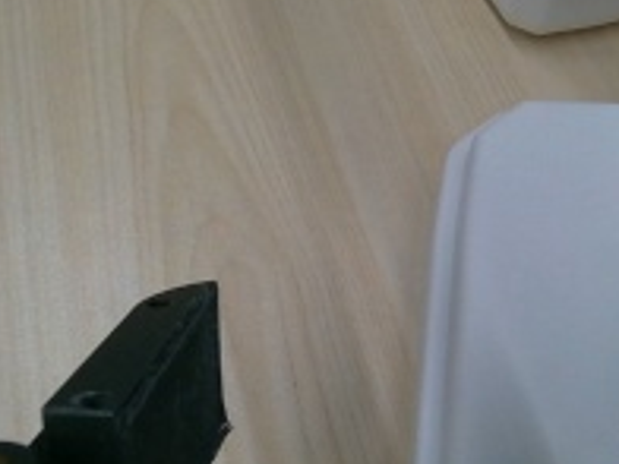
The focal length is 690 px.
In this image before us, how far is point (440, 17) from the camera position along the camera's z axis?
0.706ft

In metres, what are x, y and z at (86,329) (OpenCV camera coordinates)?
(-0.055, 0.025, 0.173)

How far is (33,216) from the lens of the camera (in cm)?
19.1

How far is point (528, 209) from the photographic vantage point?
5.87 inches

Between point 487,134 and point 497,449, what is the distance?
0.073 metres

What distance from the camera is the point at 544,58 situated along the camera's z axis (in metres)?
0.205

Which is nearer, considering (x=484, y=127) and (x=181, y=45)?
(x=484, y=127)

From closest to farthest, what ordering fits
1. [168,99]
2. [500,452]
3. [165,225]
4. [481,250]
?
[500,452], [481,250], [165,225], [168,99]

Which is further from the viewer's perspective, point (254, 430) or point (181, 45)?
point (181, 45)

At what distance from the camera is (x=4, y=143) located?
7.99 inches

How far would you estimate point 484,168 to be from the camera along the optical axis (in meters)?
0.155

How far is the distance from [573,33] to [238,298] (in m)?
0.130

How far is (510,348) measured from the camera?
0.441 ft

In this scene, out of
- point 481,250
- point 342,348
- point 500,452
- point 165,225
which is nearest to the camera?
point 500,452

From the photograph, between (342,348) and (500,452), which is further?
(342,348)

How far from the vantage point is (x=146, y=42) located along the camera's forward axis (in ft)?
0.714

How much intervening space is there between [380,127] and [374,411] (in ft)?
0.268

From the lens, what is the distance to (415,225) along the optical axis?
18.1cm

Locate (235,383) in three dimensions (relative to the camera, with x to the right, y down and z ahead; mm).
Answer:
(-17, 36, 163)

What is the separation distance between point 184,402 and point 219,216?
0.347ft

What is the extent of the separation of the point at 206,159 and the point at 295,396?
7.2 centimetres

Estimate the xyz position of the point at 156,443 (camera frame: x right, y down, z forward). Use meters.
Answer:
(-0.016, 0.023, 0.074)

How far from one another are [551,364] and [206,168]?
0.352ft
